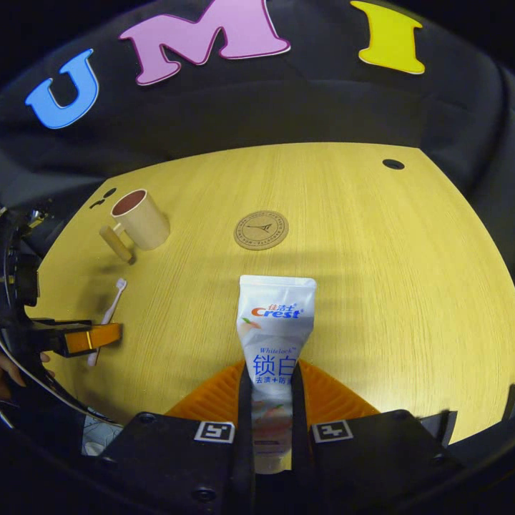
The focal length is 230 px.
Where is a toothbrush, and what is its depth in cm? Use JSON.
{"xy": [122, 283], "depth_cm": 35.1}
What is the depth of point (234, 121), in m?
0.498
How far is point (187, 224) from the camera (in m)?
0.427
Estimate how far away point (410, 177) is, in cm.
41.4
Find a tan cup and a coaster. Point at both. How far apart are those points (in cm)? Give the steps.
Tan cup: pixel (141, 220), depth ~ 34.9 cm
Coaster: pixel (262, 229), depth ~ 38.2 cm
Difference in the image plane ~ 20.8 cm
Depth difference = 38.2 - 34.9 = 3.3 cm
Total distance = sqrt(difference in the image plane**2 + depth difference**2) = sqrt(20.8**2 + 3.3**2) = 21.1 cm
